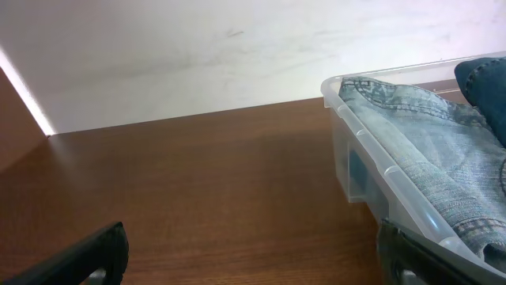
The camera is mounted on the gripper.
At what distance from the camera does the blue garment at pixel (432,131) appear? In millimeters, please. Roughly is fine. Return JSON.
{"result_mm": 250}

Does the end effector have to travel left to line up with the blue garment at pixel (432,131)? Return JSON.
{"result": false}

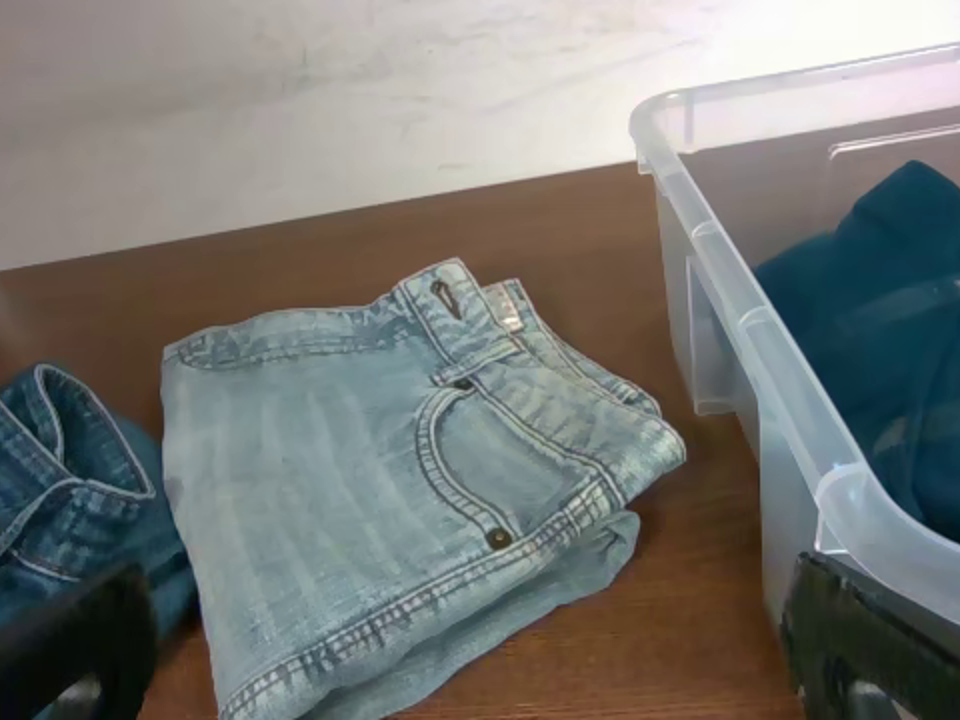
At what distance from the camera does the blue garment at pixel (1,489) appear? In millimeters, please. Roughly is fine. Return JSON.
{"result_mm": 299}

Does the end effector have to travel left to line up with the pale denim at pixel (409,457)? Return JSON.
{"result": true}

